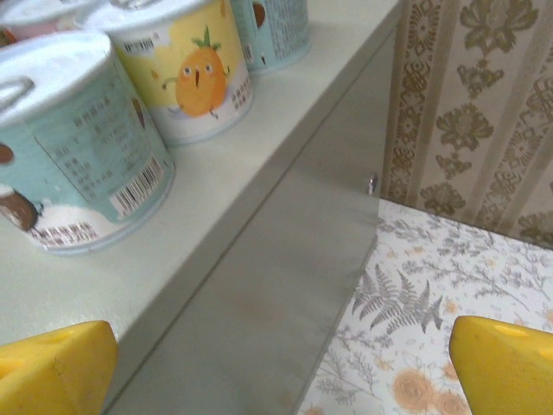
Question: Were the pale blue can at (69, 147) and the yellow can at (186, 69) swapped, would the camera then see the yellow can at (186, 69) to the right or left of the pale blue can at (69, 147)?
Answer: Left

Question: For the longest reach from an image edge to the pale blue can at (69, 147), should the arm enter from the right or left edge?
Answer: Right

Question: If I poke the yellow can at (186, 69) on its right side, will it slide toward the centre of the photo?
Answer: No

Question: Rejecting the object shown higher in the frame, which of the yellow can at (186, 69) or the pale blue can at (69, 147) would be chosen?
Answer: The pale blue can

